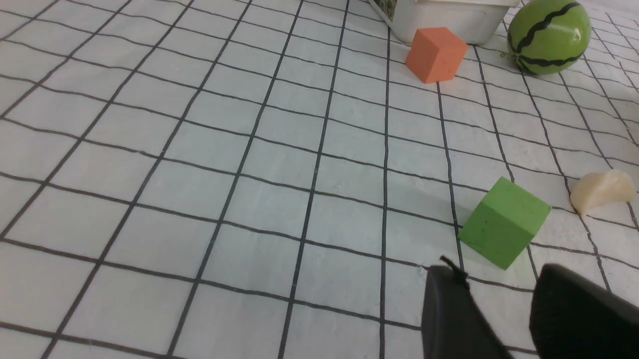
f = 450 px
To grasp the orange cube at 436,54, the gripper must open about 5 centimeters.
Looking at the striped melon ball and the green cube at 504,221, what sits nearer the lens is the green cube.
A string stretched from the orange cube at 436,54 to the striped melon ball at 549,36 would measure 12 centimeters.
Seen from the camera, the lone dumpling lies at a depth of 33 centimeters.
